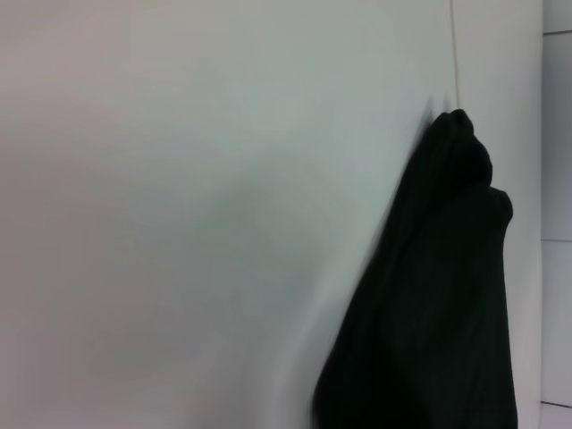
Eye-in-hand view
the black shirt at (438, 295) z-depth ... 9.9 inches
distance from camera to the spot at (103, 150) ... 3.8 inches
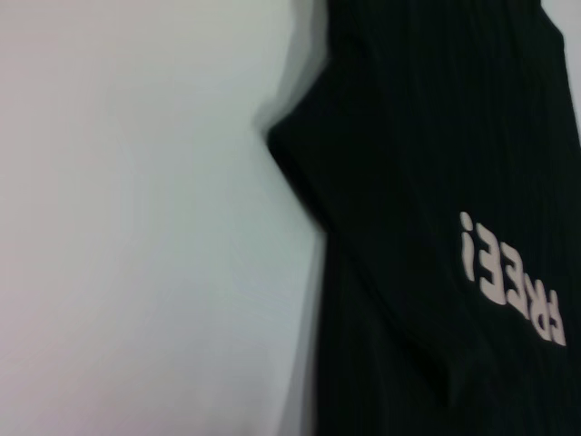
the spot at (398, 158) z-depth ... 12.5 inches
distance from camera to the shirt at (436, 137) ... 14.8 inches
